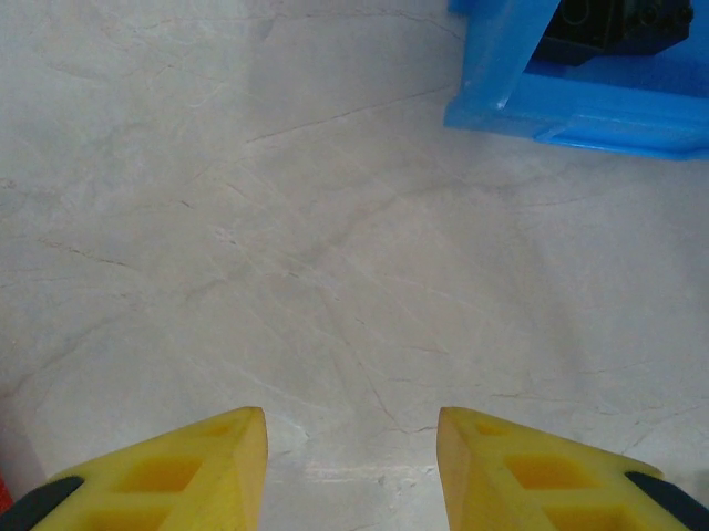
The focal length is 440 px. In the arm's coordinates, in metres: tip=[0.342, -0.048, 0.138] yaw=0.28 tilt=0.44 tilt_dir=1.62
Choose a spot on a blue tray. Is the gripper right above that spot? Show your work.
Blue tray: pixel (638, 105)
Where the gripper would land: (323, 334)
Gap right in the image ≈ 0.115 m
Gap up in the image ≈ 0.092 m
Image right, in the arm's axes = (cos(yaw), sin(yaw)) = (cos(0.28), sin(0.28)) = (0.961, 0.276)
Image up, in the arm's axes = (-sin(yaw), cos(yaw)) = (-0.276, 0.961)
Move = gap right · image right + gap up · image up = 0.115 · (0.961, 0.276) + 0.092 · (-0.276, 0.961) = (0.085, 0.120) m
New position = tip + move = (0.342, -0.048) + (0.085, 0.120) = (0.427, 0.072) m
Distance to move = √(0.085² + 0.120²) = 0.147 m
Lined up (within 0.02 m)? 0.147 ≥ 0.02, so no
